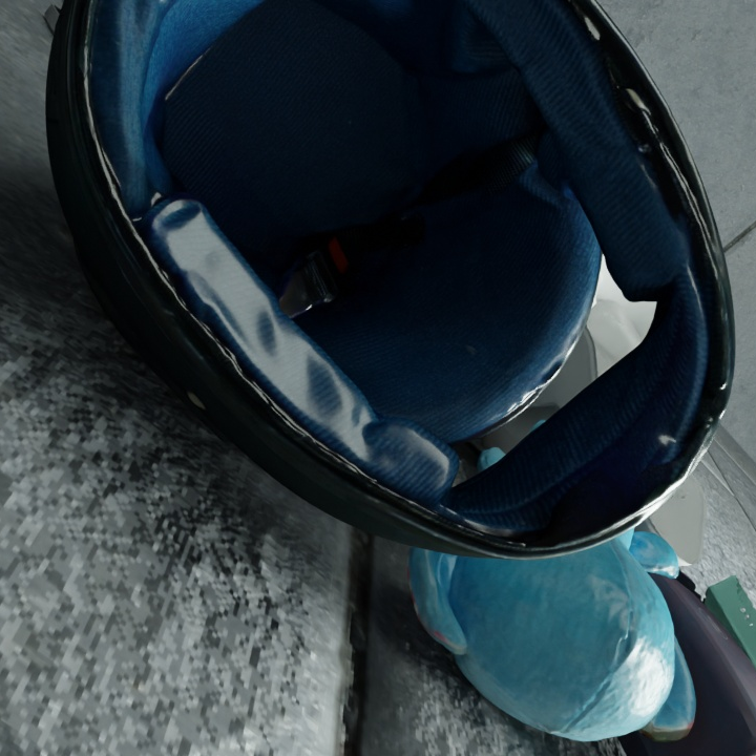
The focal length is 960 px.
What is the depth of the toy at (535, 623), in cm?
51.3
